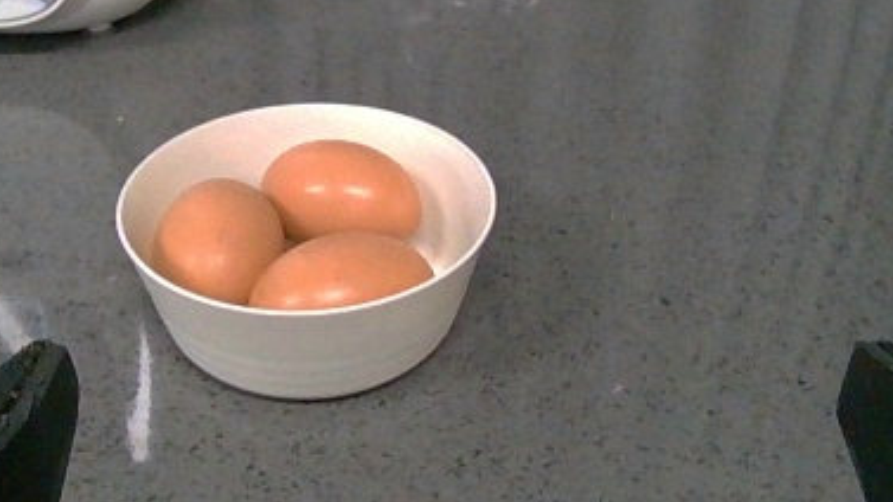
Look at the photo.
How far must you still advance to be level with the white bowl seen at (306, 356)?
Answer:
0.122 meters ahead.
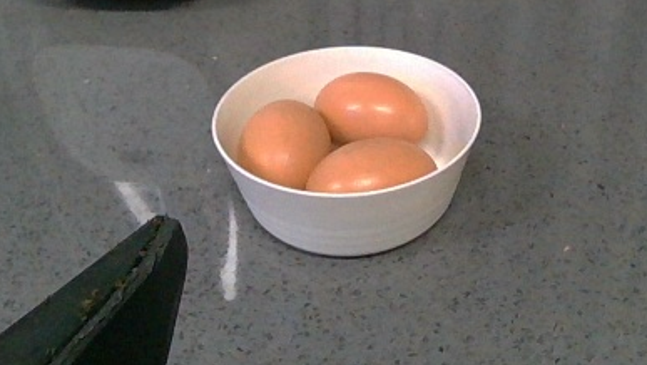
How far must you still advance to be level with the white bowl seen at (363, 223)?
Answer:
0.122 meters ahead.
